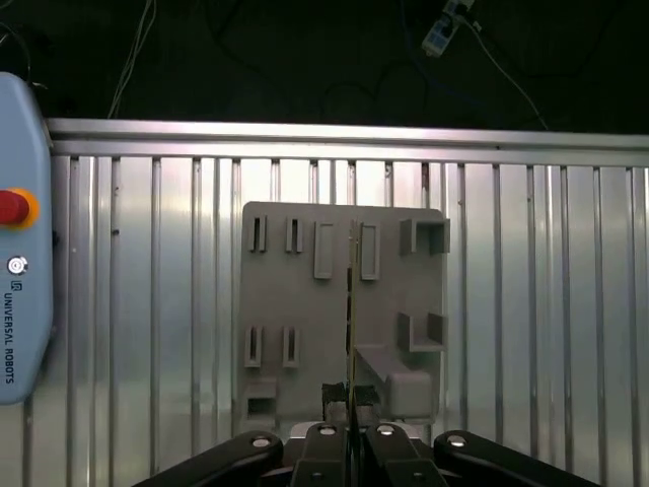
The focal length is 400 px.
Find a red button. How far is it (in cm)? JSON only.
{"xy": [12, 208], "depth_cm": 33.3}
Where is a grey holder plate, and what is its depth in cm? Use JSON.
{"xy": [305, 305], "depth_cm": 40.4}
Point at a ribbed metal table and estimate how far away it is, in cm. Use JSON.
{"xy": [548, 305], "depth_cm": 43.4}
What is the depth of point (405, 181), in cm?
42.6
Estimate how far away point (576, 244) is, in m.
0.44
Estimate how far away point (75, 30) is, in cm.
121.4
